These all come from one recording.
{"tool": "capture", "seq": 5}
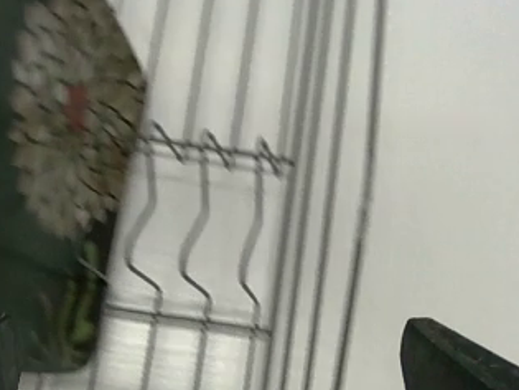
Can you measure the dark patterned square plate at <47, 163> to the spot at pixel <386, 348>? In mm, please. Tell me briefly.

I'd say 239 millimetres.

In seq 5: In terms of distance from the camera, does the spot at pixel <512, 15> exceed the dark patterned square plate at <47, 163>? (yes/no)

yes

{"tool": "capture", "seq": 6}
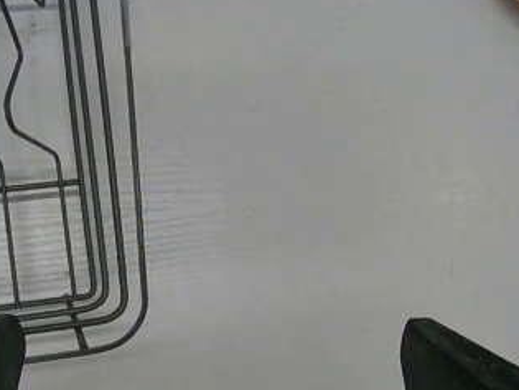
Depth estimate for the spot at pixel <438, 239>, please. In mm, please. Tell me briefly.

It's 415 millimetres away.

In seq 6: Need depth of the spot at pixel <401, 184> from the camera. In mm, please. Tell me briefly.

The camera is 414 millimetres from the spot at pixel <401, 184>.

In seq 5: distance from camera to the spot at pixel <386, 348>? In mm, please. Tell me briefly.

Somewhere near 411 millimetres.

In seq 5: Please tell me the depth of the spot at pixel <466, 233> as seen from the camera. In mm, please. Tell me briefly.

It's about 440 millimetres away.

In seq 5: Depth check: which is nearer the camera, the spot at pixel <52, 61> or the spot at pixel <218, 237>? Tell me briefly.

The closer one is the spot at pixel <52, 61>.

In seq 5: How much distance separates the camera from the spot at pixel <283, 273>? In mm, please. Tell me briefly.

It's about 418 millimetres away.

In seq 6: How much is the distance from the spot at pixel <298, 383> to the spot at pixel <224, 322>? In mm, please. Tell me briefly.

Roughly 58 millimetres.

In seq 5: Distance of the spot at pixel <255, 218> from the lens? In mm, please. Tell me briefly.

Looks like 426 millimetres.

